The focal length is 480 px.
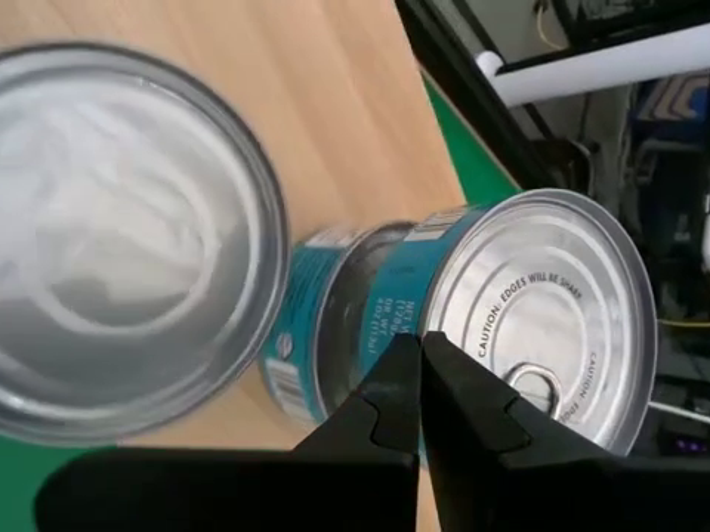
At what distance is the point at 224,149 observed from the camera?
122mm

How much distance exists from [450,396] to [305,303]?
91mm

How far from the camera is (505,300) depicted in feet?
0.448

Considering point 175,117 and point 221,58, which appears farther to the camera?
point 221,58

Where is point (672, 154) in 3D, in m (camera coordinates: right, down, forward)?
(1.703, -0.600, 2.541)

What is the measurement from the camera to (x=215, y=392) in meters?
0.123

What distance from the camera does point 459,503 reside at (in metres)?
0.068

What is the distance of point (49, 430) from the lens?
9.8cm

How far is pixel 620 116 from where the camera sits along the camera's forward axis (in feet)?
10.524

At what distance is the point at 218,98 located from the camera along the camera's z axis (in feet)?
0.394

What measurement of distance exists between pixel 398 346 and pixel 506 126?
30.2 cm

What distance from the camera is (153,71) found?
0.108 meters

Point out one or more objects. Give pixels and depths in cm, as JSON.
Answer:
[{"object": "silver-lidded tin", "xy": [76, 235], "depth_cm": 9.9}]

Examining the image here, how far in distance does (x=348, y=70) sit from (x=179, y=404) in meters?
0.143

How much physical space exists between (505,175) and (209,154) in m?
0.312

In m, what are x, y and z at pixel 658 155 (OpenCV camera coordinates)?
(1.670, -0.605, 2.602)

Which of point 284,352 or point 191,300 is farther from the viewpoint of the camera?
point 284,352
